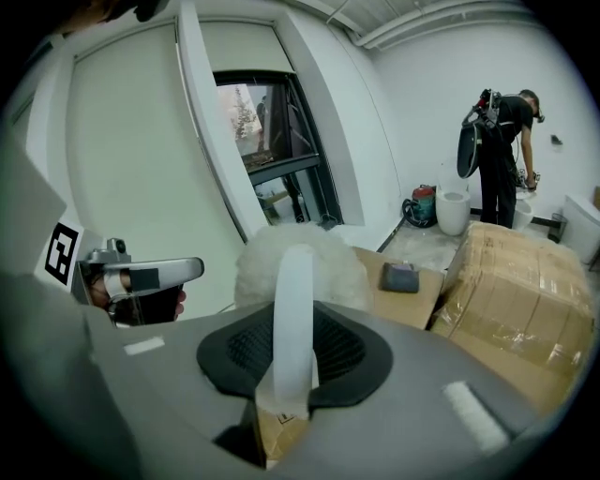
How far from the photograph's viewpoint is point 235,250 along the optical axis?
0.756 meters

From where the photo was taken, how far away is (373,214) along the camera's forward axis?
1219mm

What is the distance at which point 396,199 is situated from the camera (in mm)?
1530

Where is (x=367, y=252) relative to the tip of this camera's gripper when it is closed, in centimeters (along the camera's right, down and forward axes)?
(34.7, 2.7, 55.2)

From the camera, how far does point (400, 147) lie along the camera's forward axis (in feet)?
4.868

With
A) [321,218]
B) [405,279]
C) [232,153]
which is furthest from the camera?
[321,218]

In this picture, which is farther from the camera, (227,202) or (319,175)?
(319,175)

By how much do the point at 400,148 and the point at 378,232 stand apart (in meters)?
1.289

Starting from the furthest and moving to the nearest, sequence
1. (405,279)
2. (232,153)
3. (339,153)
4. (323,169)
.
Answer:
(323,169), (339,153), (232,153), (405,279)

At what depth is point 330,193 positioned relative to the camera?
49.51 inches

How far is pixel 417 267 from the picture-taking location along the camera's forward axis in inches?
17.81

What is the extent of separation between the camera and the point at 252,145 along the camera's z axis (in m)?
1.079

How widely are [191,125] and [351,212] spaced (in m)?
1.285

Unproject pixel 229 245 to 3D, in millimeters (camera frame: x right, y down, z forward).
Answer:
(-386, 48, 732)

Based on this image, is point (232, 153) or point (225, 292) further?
point (225, 292)

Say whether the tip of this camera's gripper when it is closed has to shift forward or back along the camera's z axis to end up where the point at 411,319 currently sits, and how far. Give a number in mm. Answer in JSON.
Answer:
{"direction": "forward", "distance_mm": 213}

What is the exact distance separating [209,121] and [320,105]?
34.07 inches

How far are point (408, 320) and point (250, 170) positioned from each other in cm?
106.3

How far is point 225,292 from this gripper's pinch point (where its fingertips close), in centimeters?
81.6

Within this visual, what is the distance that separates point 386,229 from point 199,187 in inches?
67.87

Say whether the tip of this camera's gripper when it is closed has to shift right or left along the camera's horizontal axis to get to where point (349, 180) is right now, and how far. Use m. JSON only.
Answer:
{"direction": "right", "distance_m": 0.407}

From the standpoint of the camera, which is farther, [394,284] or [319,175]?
[319,175]

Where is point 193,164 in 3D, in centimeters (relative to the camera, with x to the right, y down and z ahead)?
(-53.0, -36.1, 56.9)

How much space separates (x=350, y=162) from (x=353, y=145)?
14.7cm

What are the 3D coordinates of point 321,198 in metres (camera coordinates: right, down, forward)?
(0.217, -0.380, 1.372)

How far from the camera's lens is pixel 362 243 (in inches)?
45.89

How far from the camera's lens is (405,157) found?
1595mm
